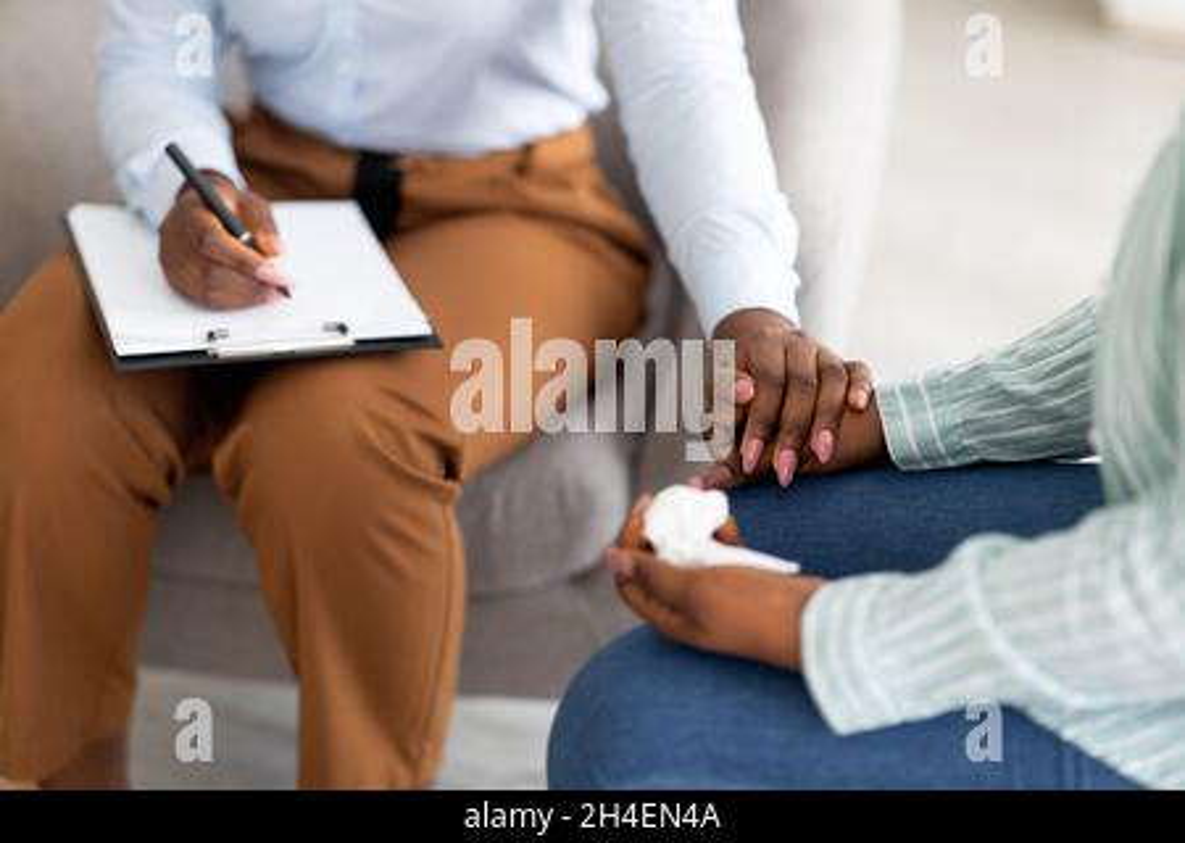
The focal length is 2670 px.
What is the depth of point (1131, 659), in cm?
149.6
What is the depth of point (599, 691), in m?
1.665
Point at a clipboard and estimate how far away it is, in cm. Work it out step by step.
Pixel: (267, 333)
Edge pixels: (85, 285), (420, 306)
Size in pixels = √((420 - 85)² + (306 - 285)²) = 336 px
Real size ≈ 26.0 cm
Depth = focal length × real size / size in pixels = 2670 × 26.0 / 336 = 206.6 cm
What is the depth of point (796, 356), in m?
1.894
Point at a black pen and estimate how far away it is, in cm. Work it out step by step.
Pixel: (217, 204)
Edge pixels: (167, 146), (290, 296)
Size in pixels = √((290 - 167)² + (296 - 146)²) = 194 px
Real size ≈ 15.2 cm
Depth = focal length × real size / size in pixels = 2670 × 15.2 / 194 = 209.2 cm
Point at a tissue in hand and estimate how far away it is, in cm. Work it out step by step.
Pixel: (696, 533)
Edge pixels: (649, 509), (796, 572)
Size in pixels = √((796 - 649)² + (572 - 509)²) = 160 px
Real size ≈ 10.1 cm
Depth = focal length × real size / size in pixels = 2670 × 10.1 / 160 = 168.5 cm
